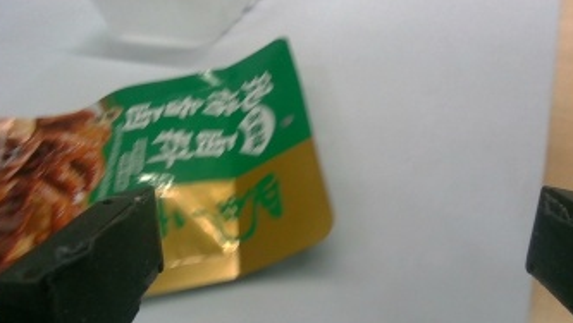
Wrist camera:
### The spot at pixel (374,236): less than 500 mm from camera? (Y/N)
Y

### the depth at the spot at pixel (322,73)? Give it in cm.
Roughly 28.7 cm from the viewpoint.

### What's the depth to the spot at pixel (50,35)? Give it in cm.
It's 43.1 cm away.

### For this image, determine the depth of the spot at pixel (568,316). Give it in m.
Roughly 0.151 m.

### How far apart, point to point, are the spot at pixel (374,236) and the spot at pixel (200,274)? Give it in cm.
Around 8.7 cm, point to point.

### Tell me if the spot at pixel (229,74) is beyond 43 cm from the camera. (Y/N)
N

